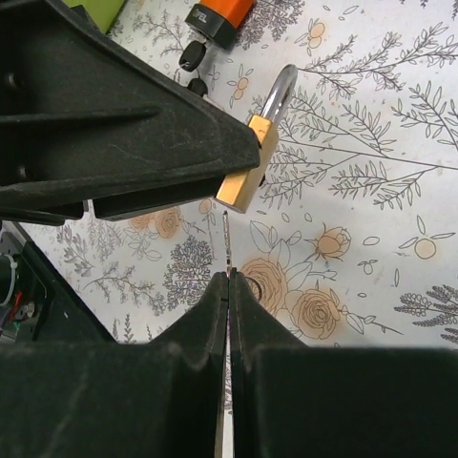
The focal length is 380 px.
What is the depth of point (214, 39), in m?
0.269
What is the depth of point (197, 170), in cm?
11.9
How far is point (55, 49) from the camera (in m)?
0.121
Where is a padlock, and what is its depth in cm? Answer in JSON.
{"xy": [238, 190], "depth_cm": 12.5}
